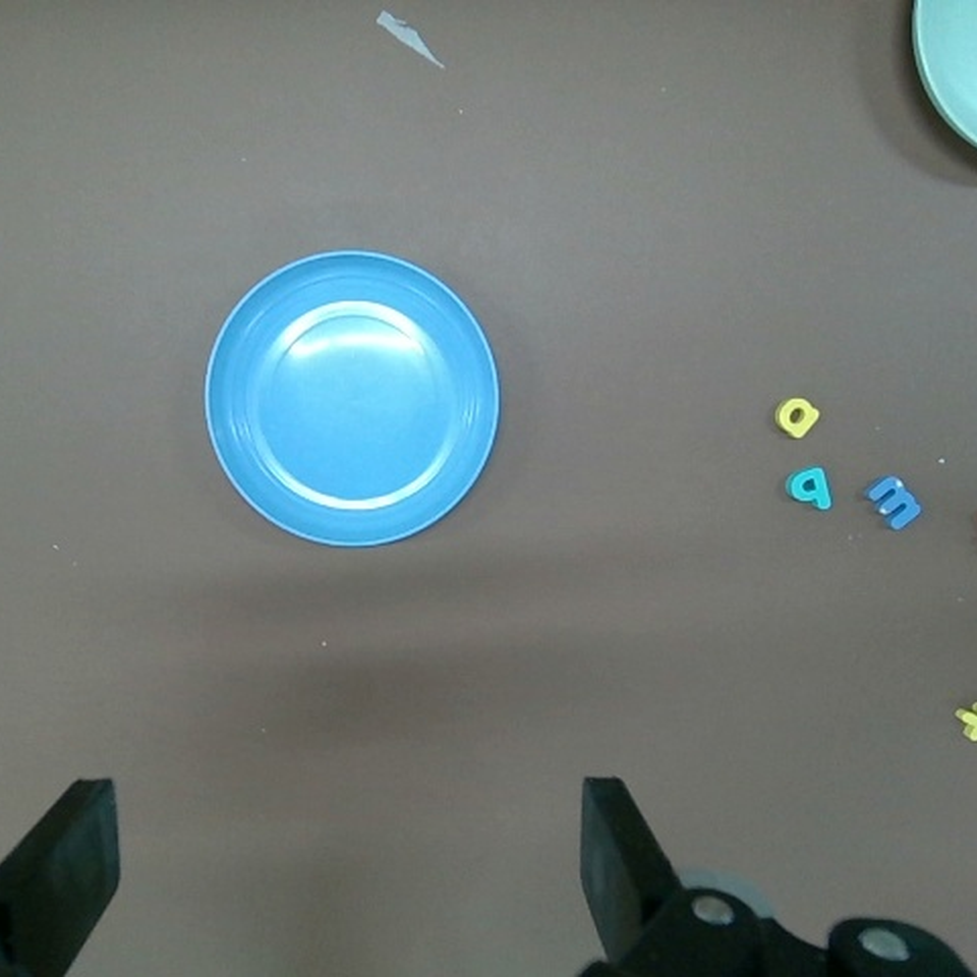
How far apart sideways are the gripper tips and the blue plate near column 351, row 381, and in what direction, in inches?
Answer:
Roughly 1 inch left.
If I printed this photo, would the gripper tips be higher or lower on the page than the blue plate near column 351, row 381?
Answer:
The gripper tips are lower in the photo.
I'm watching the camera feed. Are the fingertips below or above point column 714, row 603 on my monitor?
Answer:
In the shot, the fingertips are below point column 714, row 603.
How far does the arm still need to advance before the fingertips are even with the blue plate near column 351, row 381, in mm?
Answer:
About 395 millimetres.
